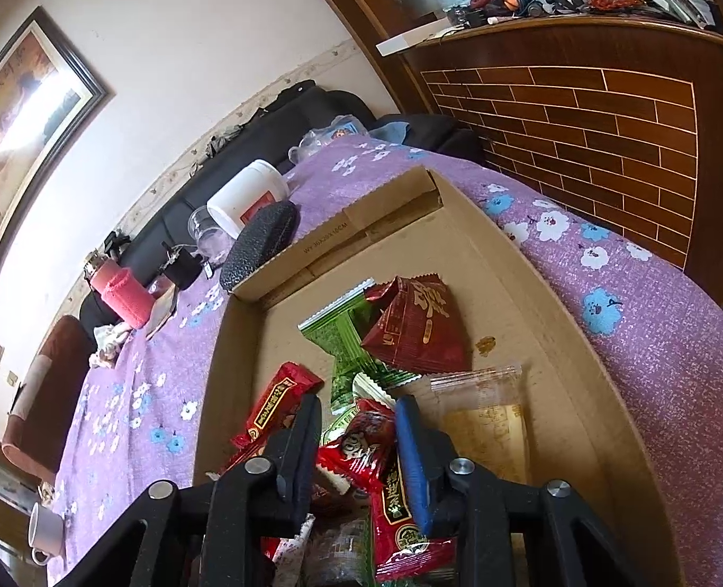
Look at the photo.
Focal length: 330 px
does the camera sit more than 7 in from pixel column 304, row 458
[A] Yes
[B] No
B
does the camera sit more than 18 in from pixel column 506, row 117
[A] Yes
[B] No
A
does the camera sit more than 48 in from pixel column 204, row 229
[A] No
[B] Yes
A
